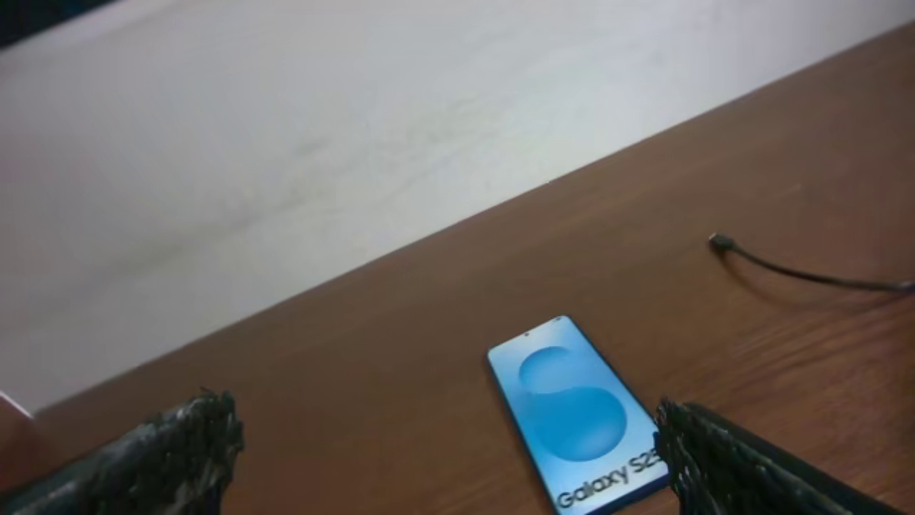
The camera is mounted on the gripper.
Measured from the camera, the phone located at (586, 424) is 29 cm away.
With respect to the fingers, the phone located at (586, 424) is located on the right.
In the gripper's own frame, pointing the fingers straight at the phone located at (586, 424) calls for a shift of 8 cm to the right and 15 cm down.
